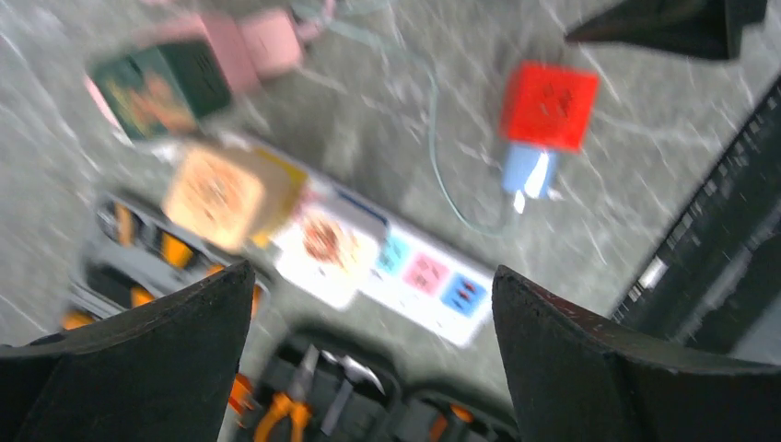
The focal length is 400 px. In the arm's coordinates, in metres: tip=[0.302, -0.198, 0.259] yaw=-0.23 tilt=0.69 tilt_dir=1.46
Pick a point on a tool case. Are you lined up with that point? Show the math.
Tool case: at (397, 416)
Going straight down, the gripper lands at: (409, 189)
Error right in the image ≈ -0.007 m
Error up in the image ≈ -0.243 m
Image right, in the arm's axes = (cos(yaw), sin(yaw)) = (cos(-0.23), sin(-0.23)) = (0.974, -0.228)
Image up, in the arm's axes = (-sin(yaw), cos(yaw)) = (0.228, 0.974)
Move = error right * image right + error up * image up = -0.007 * (0.974, -0.228) + (-0.243) * (0.228, 0.974) = (-0.062, -0.235) m
New position = tip + move = (0.302, -0.198) + (-0.062, -0.235) = (0.240, -0.433) m
Distance to move = sqrt((-0.062)^2 + (-0.235)^2) = 0.243 m
Lined up (within 0.02 m)? 0.243 >= 0.02, so no
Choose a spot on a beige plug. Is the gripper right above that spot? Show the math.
Beige plug: at (228, 189)
Going straight down, the gripper lands at: (409, 189)
Error right in the image ≈ -0.108 m
Error up in the image ≈ 0.016 m
Image right, in the arm's axes = (cos(yaw), sin(yaw)) = (cos(-0.23), sin(-0.23)) = (0.974, -0.228)
Image up, in the arm's axes = (-sin(yaw), cos(yaw)) = (0.228, 0.974)
Move = error right * image right + error up * image up = -0.108 * (0.974, -0.228) + 0.016 * (0.228, 0.974) = (-0.102, 0.040) m
New position = tip + move = (0.302, -0.198) + (-0.102, 0.040) = (0.200, -0.158) m
Distance to move = sqrt((-0.102)^2 + 0.040^2) = 0.110 m
Lined up (within 0.02 m)? 0.110 >= 0.02, so no
